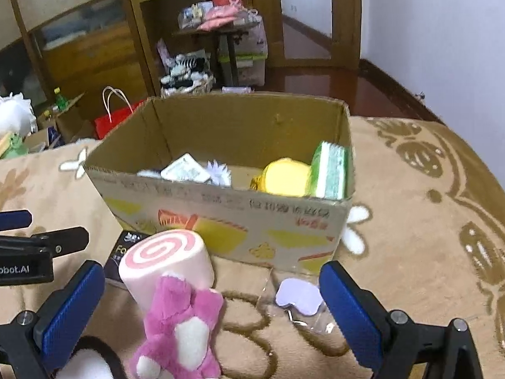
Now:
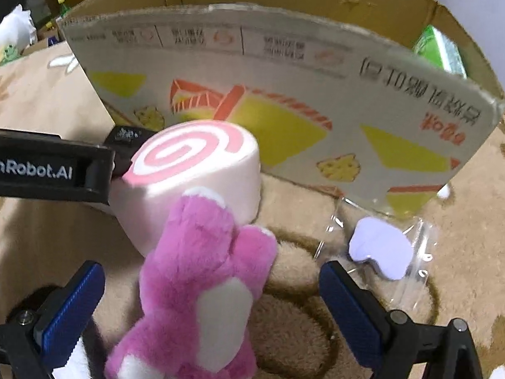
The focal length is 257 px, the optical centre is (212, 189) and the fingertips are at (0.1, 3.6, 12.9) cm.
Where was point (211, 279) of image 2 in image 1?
[181, 318]
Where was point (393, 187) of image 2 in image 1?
[301, 257]
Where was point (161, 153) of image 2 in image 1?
[150, 251]
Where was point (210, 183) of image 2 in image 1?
[176, 267]
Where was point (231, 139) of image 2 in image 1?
[188, 242]
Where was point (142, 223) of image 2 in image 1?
[141, 291]
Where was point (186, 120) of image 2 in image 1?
[167, 229]
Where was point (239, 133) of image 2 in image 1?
[194, 238]
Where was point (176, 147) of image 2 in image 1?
[158, 247]
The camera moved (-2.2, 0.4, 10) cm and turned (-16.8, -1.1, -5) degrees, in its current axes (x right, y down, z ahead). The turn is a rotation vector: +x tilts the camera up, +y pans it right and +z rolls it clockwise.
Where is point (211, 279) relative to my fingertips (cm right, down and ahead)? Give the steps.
Match in image 1: (181, 318)
Lens distortion: too large to triangulate
Depth by eye ≈ 9.3 cm
Right of the camera ≈ 0.0 cm
Down from the camera ≈ 3.4 cm
Offset = (right, down, depth) - fingertips = (0.0, 3.4, 9.3) - (0.1, 3.6, 12.9) = (-0.1, -0.2, -3.6) cm
Between the fingers? maybe
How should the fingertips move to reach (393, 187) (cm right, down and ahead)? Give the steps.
Match in image 1: (301, 257)
Lens distortion: too large to triangulate
Depth by eye ≈ 11.6 cm
Right of the camera ≈ 10.0 cm
Down from the camera ≈ -0.1 cm
Offset = (right, down, depth) - fingertips = (10.0, -0.1, 11.6) - (0.1, 3.6, 12.9) = (9.9, -3.7, -1.3) cm
Between the fingers? no
